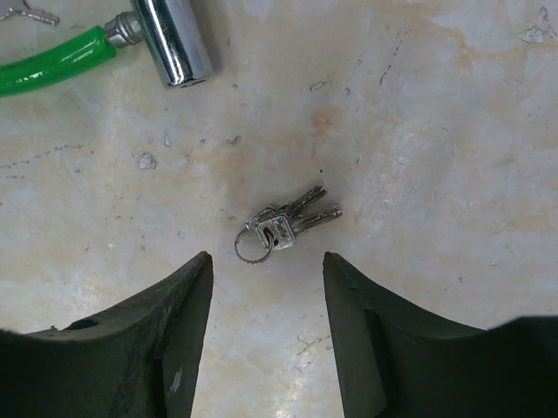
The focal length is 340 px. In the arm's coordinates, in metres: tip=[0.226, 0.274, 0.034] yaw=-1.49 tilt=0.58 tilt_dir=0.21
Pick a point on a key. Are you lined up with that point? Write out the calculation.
Key: at (39, 15)
Where the gripper would land: (274, 240)
Gap right in the image ~ -0.098 m
Gap up in the image ~ 0.098 m
Image right, in the arm's axes = (cos(yaw), sin(yaw)) = (cos(-1.49), sin(-1.49)) = (0.081, -0.997)
Image up, in the arm's axes = (-sin(yaw), cos(yaw)) = (0.997, 0.081)
Move = gap right * image right + gap up * image up = -0.098 * (0.081, -0.997) + 0.098 * (0.997, 0.081) = (0.090, 0.106) m
Target = tip + move = (0.226, 0.274) + (0.090, 0.106) = (0.316, 0.380) m
Length of the move = sqrt(0.090**2 + 0.106**2) = 0.139 m
Lined up (within 0.02 m)? 0.139 >= 0.02, so no
